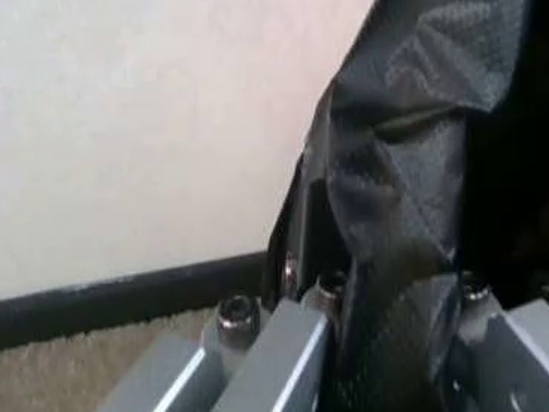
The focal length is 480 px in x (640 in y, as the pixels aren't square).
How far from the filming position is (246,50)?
39.1 centimetres

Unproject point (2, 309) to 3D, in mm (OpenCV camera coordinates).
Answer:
(-248, 70, 478)

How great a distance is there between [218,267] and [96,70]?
0.22 m

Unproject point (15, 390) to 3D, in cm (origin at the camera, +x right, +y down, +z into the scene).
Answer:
(-24.1, 12.9, 49.1)

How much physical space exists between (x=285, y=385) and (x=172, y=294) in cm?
47.2

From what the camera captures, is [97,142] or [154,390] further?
[97,142]

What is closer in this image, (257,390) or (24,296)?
(257,390)

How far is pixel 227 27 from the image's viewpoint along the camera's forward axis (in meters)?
0.38

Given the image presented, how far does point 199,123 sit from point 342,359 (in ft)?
1.13

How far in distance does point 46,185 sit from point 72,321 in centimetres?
14.1

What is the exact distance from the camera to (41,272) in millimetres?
468

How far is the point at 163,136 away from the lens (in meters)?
0.42

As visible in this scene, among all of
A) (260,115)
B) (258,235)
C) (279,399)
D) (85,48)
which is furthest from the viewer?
(258,235)

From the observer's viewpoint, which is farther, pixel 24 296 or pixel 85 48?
pixel 24 296

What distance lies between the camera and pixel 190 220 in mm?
485

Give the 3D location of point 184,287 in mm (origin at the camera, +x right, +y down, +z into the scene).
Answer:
(-94, 64, 533)

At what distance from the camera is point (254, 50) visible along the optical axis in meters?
0.39

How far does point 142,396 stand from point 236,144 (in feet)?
1.23

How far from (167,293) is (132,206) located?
0.343 feet

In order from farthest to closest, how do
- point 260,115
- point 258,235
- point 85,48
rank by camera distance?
1. point 258,235
2. point 260,115
3. point 85,48

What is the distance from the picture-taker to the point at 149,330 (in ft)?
1.76

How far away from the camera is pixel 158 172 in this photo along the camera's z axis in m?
0.44

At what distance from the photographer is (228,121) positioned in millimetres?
429
